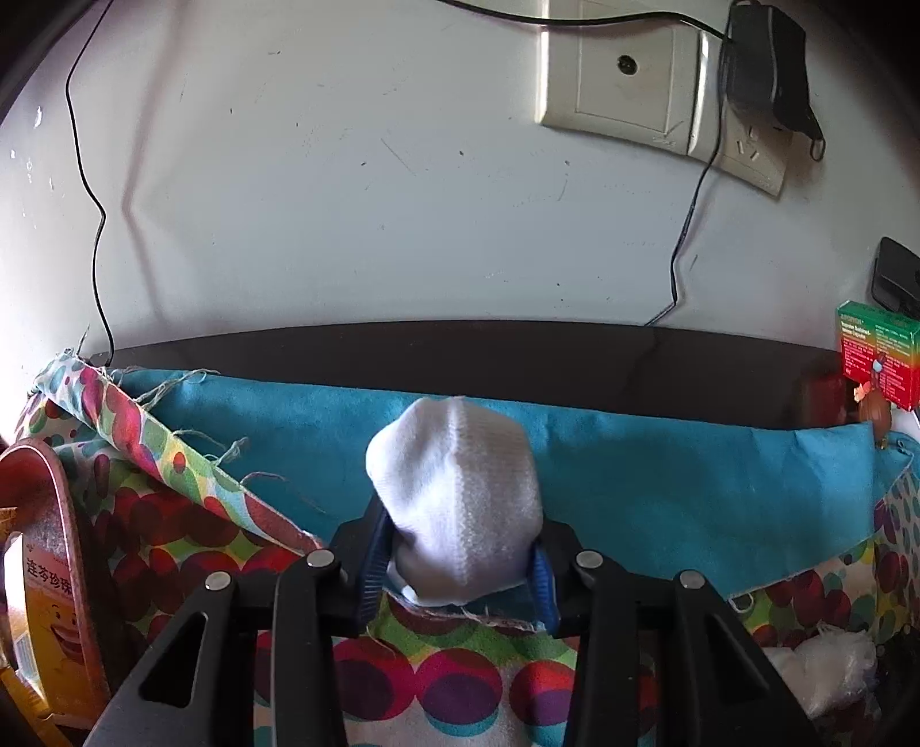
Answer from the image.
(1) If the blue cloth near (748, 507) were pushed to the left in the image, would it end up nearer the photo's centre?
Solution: yes
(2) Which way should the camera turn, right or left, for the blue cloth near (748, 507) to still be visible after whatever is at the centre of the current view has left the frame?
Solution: right
